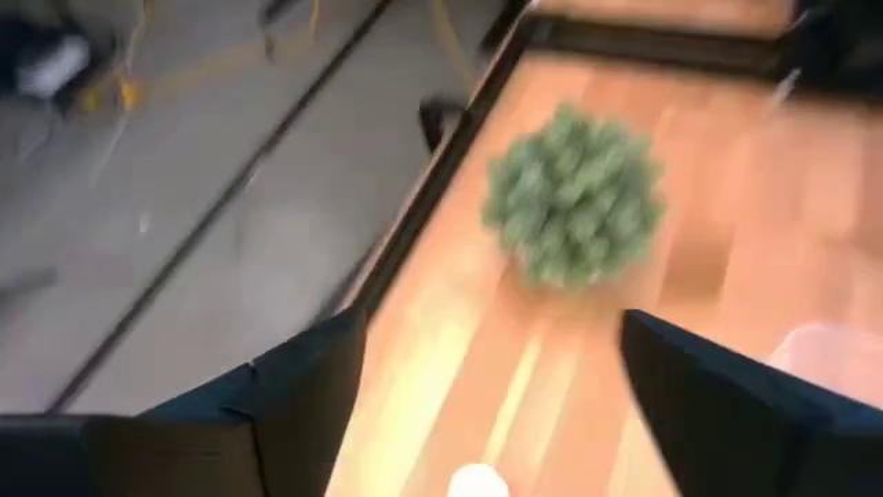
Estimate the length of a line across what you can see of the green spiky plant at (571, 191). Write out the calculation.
Real size ≈ 12.7 cm
Edge pixels: (528, 135), (627, 262)
Size in pixels = √((627 − 528)² + (262 − 135)²) = 161 px
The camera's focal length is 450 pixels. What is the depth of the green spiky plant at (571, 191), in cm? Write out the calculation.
Distance = focal length × real size / size in pixels = 450 × 12.7 / 161 = 35.5 cm
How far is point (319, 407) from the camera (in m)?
0.078
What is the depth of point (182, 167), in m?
2.070
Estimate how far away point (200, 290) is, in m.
1.663
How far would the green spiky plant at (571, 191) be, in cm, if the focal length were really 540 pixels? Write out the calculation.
Distance = focal length × real size / size in pixels = 540 × 12.7 / 161 = 42.6 cm
